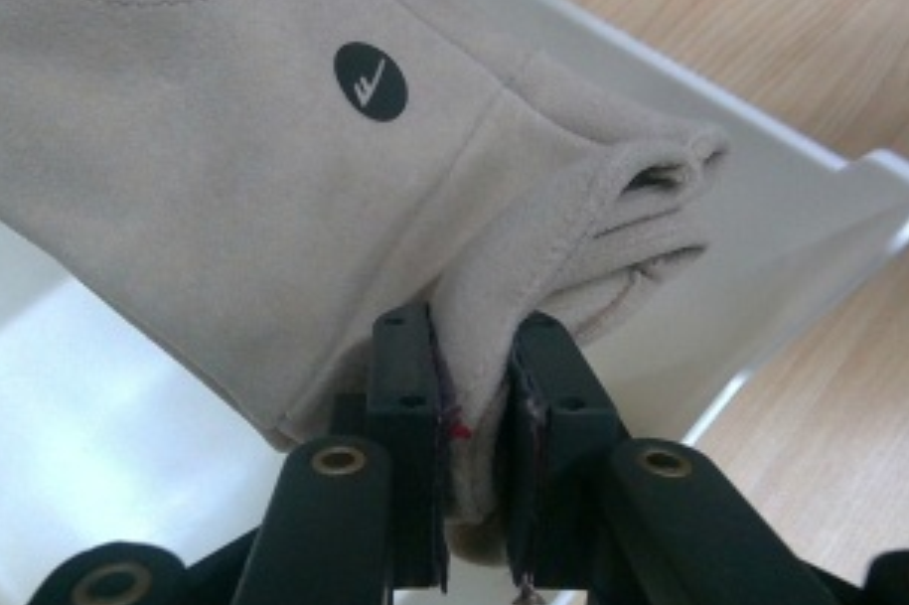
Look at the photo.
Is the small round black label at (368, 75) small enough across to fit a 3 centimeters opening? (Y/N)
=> Y.
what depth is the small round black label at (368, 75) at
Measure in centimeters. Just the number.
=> 13.9
